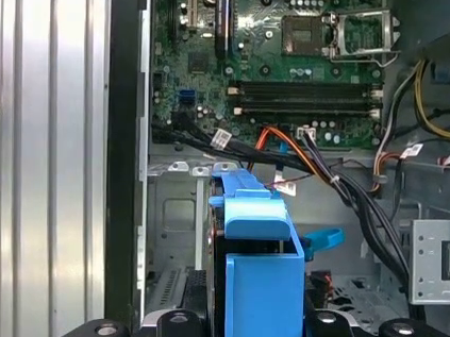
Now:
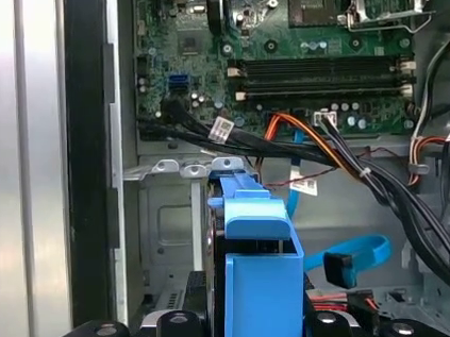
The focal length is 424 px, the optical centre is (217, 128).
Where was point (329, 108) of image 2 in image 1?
[310, 125]
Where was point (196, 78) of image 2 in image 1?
[201, 93]
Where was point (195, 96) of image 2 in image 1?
[200, 108]
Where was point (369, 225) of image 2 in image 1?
[334, 222]
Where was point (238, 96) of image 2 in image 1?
[236, 110]
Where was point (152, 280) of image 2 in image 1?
[155, 259]
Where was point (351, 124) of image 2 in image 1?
[328, 139]
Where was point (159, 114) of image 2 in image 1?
[169, 122]
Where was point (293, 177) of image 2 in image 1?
[276, 179]
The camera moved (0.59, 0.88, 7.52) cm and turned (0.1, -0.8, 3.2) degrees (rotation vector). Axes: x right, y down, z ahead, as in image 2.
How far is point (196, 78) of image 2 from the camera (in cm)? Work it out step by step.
Same point in image 1: (201, 93)
Lens distortion: small
With the camera's turn undone = (201, 93) rotated by (-0.1, 0.8, -3.2) degrees = (205, 95)
Disparity in y = 95 - 78 = 17 px
Pixels from centre = 95 - 128 = -33 px
Depth = (focal length × move down - pixels from centre × move ahead) / disparity = (424 × 0.88 - (-33) × 7.52) / 17 = (373.12 - (-248.16)) / 17 = 621.28 / 17 = 36.5 cm
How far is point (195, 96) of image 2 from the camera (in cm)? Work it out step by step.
Same point in image 1: (200, 108)
Lens distortion: small
With the camera's turn undone = (200, 108) rotated by (-0.1, 0.8, -3.2) degrees = (205, 110)
Disparity in y = 110 - 96 = 14 px
Pixels from centre = 110 - 128 = -18 px
Depth = (focal length × move down - pixels from centre × move ahead) / disparity = (424 × 0.88 - (-18) × 7.52) / 14 = (373.12 - (-135.36)) / 14 = 508.48 / 14 = 36.3 cm
